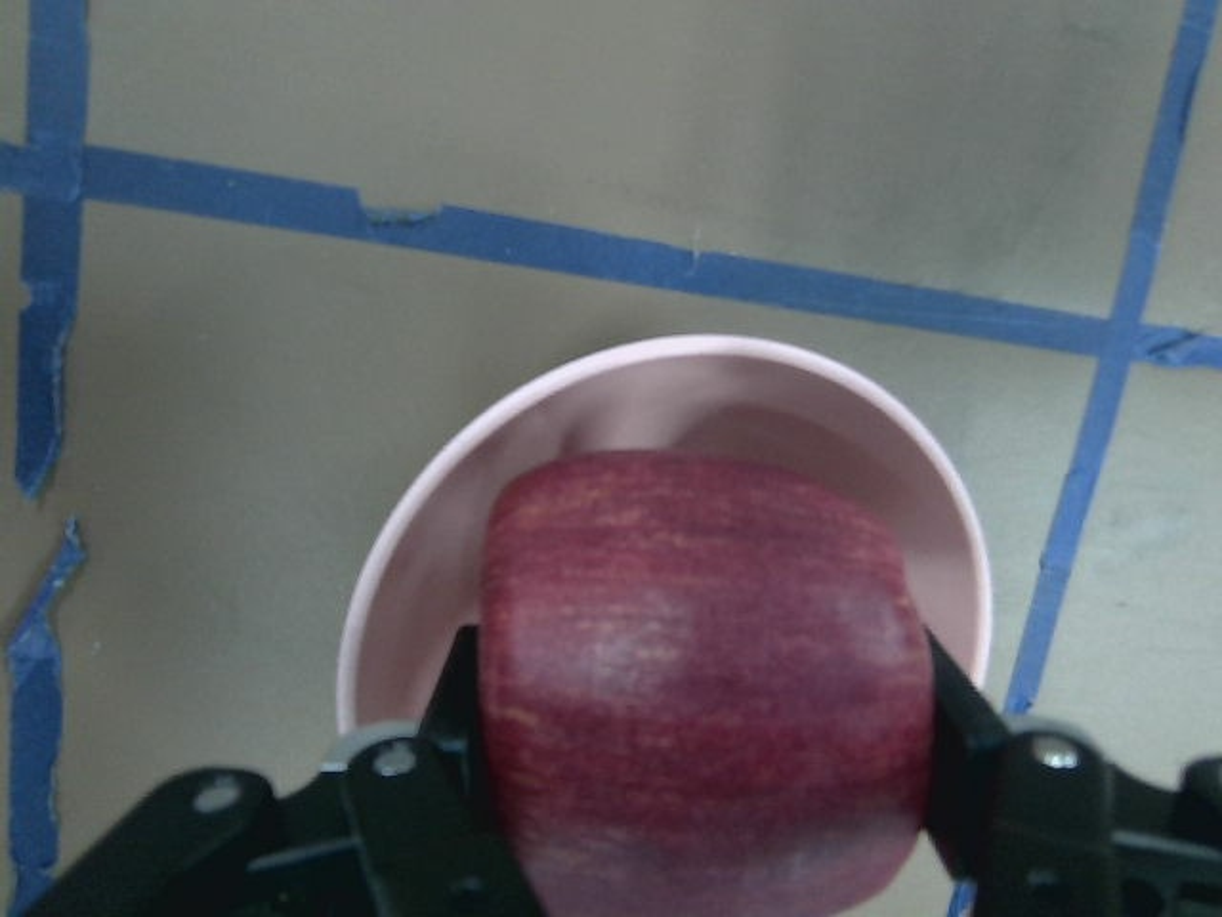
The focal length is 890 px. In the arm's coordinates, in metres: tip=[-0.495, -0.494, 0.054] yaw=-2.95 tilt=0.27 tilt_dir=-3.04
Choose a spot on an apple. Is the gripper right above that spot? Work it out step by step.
Apple: pixel (707, 673)
Where the gripper would land: (690, 671)
Gap right in the image ≈ -0.009 m
Gap up in the image ≈ 0.017 m
Image right, in the arm's axes = (cos(yaw), sin(yaw)) = (cos(-2.95), sin(-2.95)) = (-0.982, -0.190)
Image up, in the arm's axes = (-sin(yaw), cos(yaw)) = (0.190, -0.982)
Move = gap right × image right + gap up × image up = -0.009 × (-0.982, -0.190) + 0.017 × (0.190, -0.982) = (0.012, -0.015) m
Goal = tip + move = (-0.495, -0.494) + (0.012, -0.015) = (-0.483, -0.509) m
Length of the move = √(0.012² + (-0.015)²) = 0.019 m
Lined up (within 0.02 m)? 0.019 < 0.02, so yes
